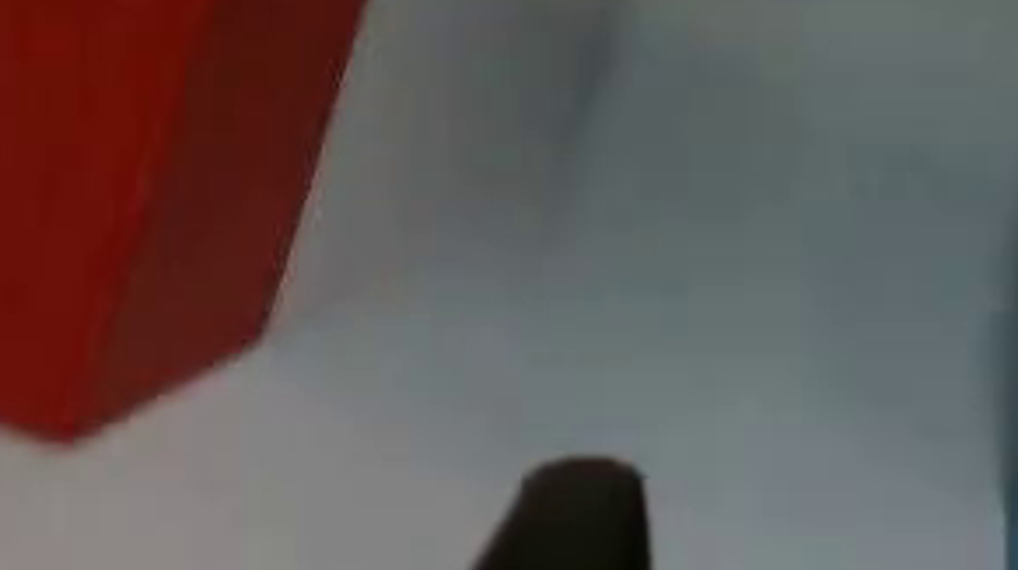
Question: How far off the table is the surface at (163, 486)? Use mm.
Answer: 0

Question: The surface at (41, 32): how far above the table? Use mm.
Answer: 48

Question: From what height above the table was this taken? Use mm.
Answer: 219

